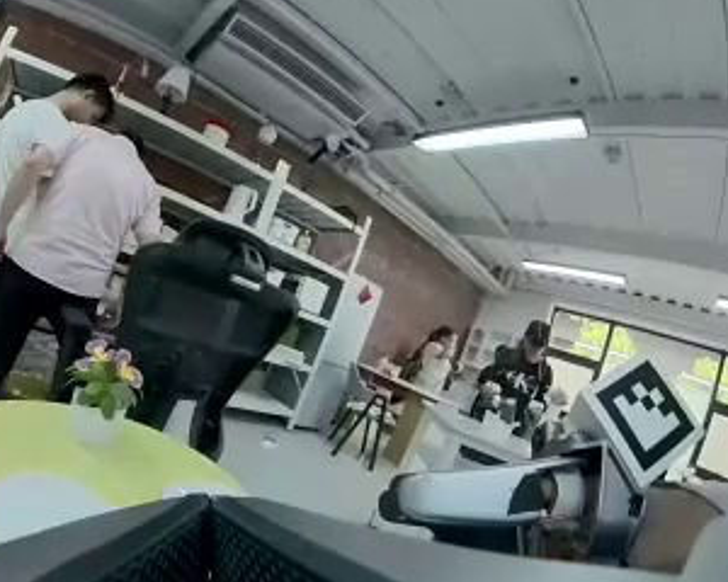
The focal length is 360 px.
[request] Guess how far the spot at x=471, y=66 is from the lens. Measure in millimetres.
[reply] about 2441 mm
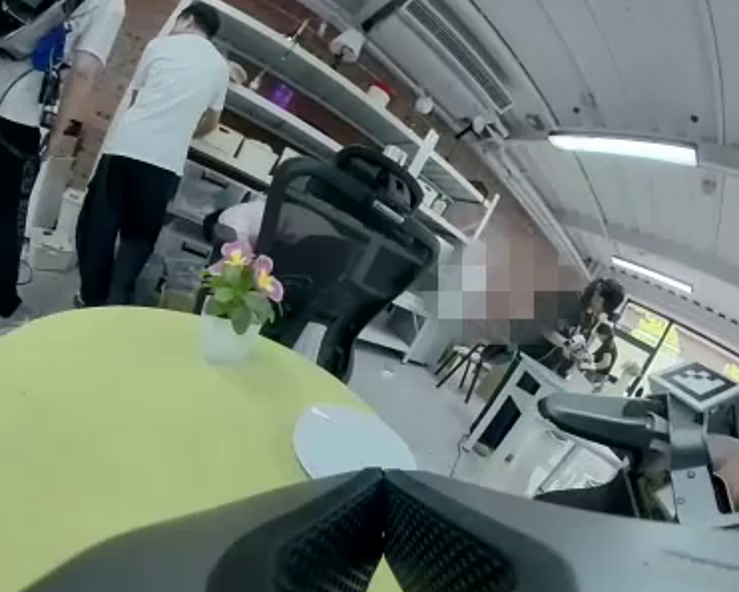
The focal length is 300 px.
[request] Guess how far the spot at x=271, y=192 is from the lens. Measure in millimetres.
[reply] about 667 mm
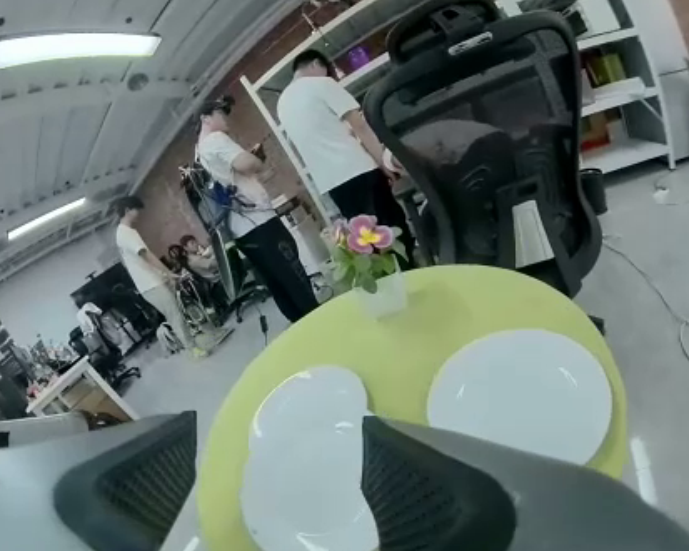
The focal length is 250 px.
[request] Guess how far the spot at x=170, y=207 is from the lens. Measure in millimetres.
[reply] about 3340 mm
